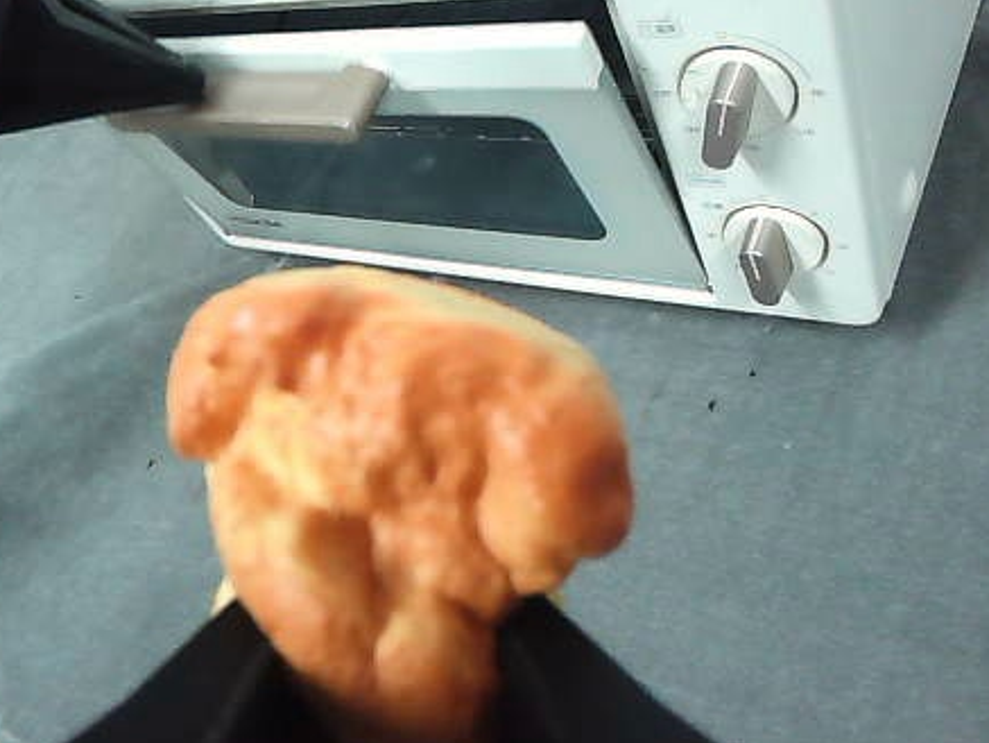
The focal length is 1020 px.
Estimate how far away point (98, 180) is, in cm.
76.3
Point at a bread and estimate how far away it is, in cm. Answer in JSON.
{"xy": [399, 479], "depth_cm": 8.9}
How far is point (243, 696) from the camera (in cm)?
8.7
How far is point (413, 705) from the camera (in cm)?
8.8
